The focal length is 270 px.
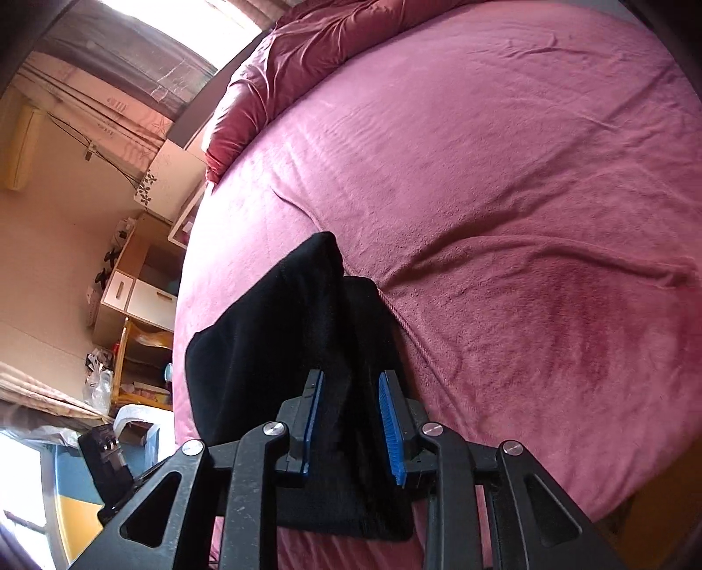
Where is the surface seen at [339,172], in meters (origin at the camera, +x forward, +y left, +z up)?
(0.351, 0.012, 0.188)

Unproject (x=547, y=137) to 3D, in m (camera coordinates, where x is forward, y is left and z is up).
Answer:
(0.175, -0.199, 0.169)

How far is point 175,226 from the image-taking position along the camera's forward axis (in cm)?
152.1

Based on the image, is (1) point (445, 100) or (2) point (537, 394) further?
(1) point (445, 100)

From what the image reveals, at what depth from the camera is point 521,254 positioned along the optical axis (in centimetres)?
17.2

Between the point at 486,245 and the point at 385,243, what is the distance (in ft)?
0.317

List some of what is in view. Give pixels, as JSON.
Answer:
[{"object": "pants", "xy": [281, 350]}]

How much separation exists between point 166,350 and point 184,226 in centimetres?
84.8

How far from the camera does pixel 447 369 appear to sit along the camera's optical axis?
183mm

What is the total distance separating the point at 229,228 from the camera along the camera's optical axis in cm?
56.5

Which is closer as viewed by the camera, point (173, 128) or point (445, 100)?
point (445, 100)

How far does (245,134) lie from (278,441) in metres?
1.088

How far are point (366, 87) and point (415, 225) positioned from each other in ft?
1.535

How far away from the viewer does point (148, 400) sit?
996mm

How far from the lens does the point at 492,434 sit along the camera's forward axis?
0.148 m

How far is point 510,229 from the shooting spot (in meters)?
0.186

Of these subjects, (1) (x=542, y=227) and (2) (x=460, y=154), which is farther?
(2) (x=460, y=154)

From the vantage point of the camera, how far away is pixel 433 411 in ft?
0.591
